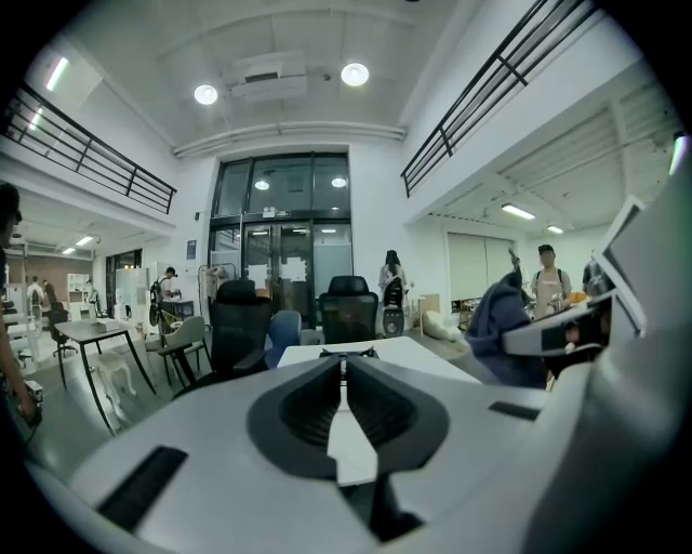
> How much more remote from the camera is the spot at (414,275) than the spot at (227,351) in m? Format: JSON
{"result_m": 2.60}
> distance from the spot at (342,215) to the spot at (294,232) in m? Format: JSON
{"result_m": 1.16}
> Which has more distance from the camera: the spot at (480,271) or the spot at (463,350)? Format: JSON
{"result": "spot at (480,271)"}
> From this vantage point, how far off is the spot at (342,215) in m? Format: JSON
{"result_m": 3.64}
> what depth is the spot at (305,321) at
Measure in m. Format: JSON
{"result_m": 3.55}
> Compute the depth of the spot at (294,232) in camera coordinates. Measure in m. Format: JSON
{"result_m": 3.56}
